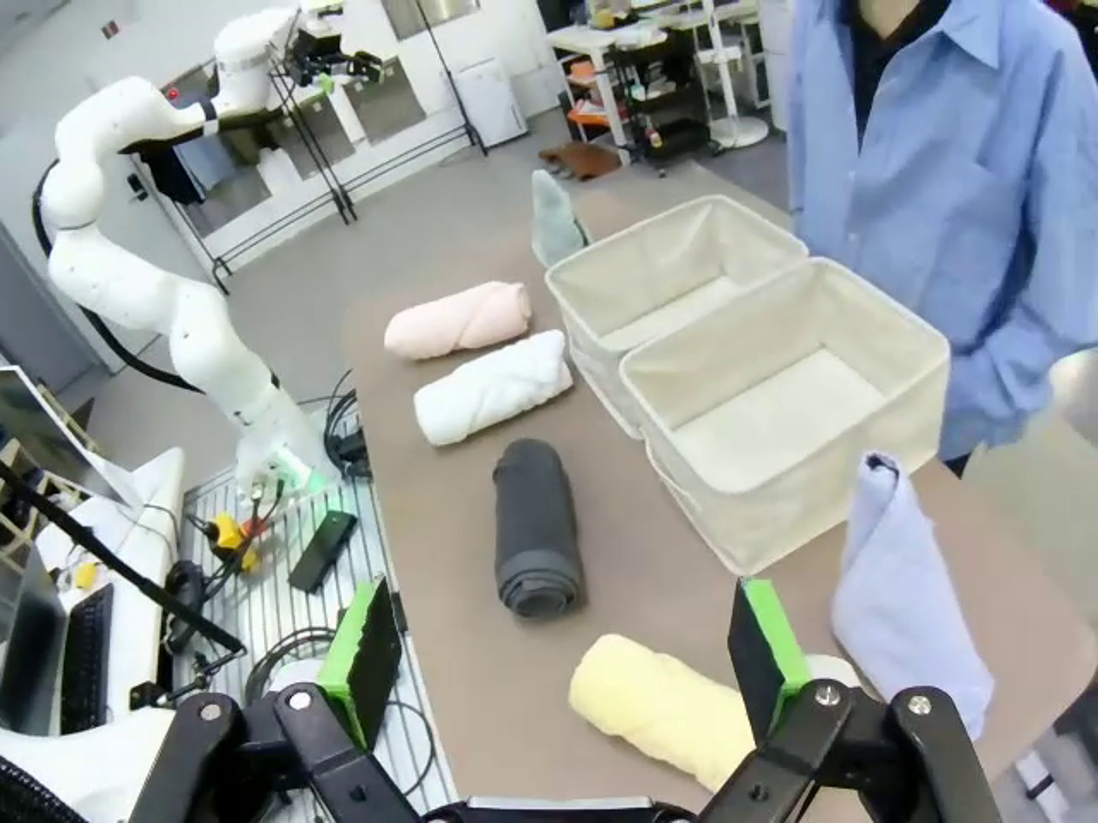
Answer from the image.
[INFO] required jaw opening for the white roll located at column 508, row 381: 8.9 cm
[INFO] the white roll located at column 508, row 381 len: 20.3 cm
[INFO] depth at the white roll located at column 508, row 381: 79.4 cm
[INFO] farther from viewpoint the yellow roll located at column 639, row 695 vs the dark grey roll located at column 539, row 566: the dark grey roll
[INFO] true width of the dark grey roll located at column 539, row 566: 8.1 cm
